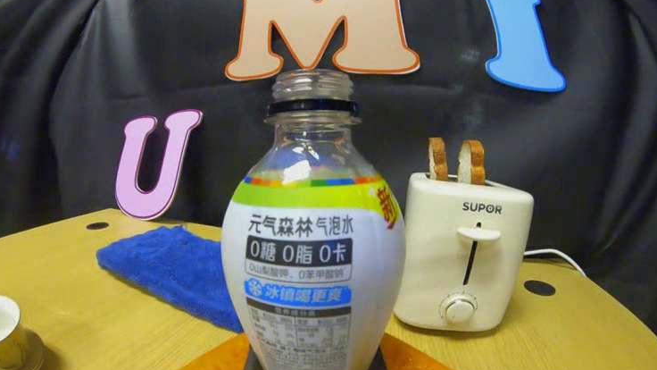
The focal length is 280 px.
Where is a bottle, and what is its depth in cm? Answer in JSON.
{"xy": [313, 258], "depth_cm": 7.0}
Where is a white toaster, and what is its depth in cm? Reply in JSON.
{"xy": [464, 218], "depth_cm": 22.8}
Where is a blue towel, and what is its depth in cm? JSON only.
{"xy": [166, 261], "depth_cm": 32.3}
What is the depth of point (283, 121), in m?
0.09
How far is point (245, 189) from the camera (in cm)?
8.2
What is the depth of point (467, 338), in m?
0.24
